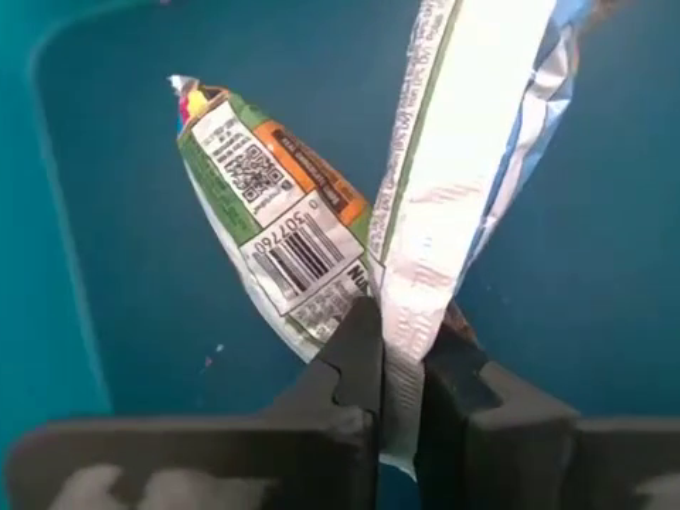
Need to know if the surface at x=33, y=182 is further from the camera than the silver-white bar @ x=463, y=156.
yes

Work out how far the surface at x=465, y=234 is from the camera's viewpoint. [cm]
7.0 centimeters

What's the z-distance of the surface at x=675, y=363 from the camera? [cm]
11.5 centimeters

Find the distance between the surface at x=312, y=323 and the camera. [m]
0.098 meters

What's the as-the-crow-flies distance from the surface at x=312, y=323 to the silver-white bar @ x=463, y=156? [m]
0.049 meters

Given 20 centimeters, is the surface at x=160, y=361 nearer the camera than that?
yes

